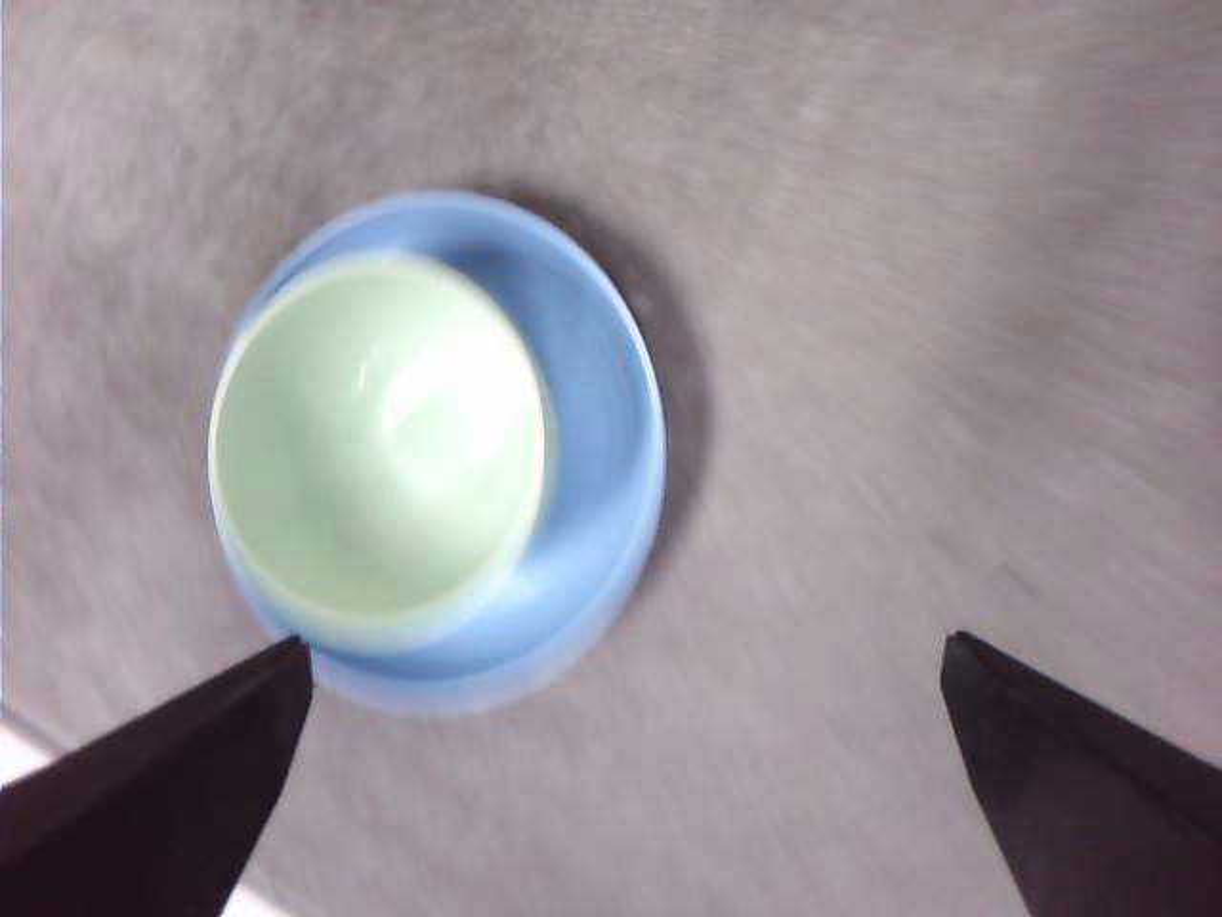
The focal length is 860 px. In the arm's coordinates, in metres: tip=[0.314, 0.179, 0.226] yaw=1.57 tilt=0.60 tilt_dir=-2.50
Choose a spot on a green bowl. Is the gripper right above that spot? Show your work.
Green bowl: at (379, 430)
Where the gripper would land: (834, 591)
Offset right in the image ≈ -0.176 m
Offset up in the image ≈ 0.060 m
Image right, in the arm's axes = (cos(yaw), sin(yaw)) = (cos(1.57), sin(1.57)) = (0.001, 1.000)
Image up, in the arm's axes = (-sin(yaw), cos(yaw)) = (-1.000, 0.001)
Move = offset right × image right + offset up × image up = -0.176 × (0.001, 1.000) + 0.060 × (-1.000, 0.001) = (-0.060, -0.176) m
Goal = tip + move = (0.314, 0.179) + (-0.060, -0.176) = (0.254, 0.003) m
Distance to move = √((-0.060)² + (-0.176)²) = 0.186 m
Lined up (within 0.02 m)? 0.186 ≥ 0.02, so no
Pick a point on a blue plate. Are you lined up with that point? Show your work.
Blue plate: at (566, 591)
Where the gripper would land: (834, 591)
Offset right in the image ≈ -0.097 m
Offset up in the image ≈ -0.003 m
Image right, in the arm's axes = (cos(yaw), sin(yaw)) = (cos(1.57), sin(1.57)) = (0.001, 1.000)
Image up, in the arm's axes = (-sin(yaw), cos(yaw)) = (-1.000, 0.001)
Move = offset right × image right + offset up × image up = -0.097 × (0.001, 1.000) + (-0.003) × (-1.000, 0.001) = (0.003, -0.097) m
Goal = tip + move = (0.314, 0.179) + (0.003, -0.097) = (0.317, 0.082) m
Distance to move = √(0.003² + (-0.097)²) = 0.097 m
Lined up (within 0.02 m)? 0.097 ≥ 0.02, so no
